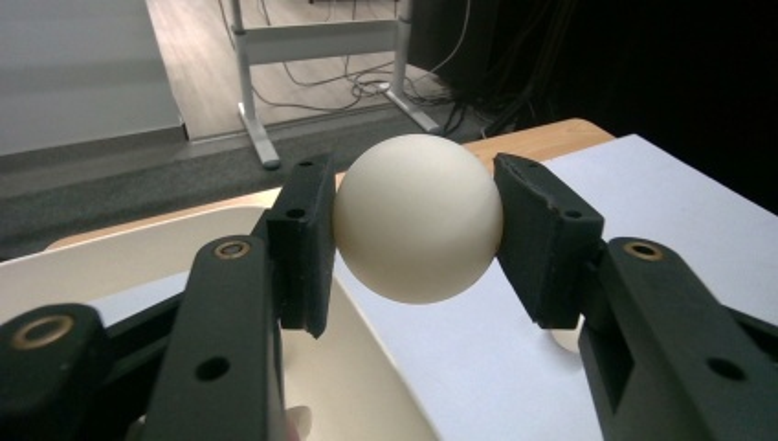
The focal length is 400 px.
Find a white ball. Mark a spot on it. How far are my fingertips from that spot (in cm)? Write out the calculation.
Where the fingertips would meet: at (406, 203), depth ≈ 10.8 cm
White ball: at (417, 215), depth ≈ 9.8 cm
Forward = object depth − fingertip depth = 9.8 − 10.8 = -1.0 cm
Right of the fingertips ≈ 0.2 cm
Down from the fingertips ≈ 0.4 cm
Total distance = √(forward² + right² + down²) = √((-1.0)² + 0.2² + 0.4²) = 1.1 cm
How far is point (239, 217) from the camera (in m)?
0.217
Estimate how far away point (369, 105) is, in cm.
211.0
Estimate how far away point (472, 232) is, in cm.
10.0
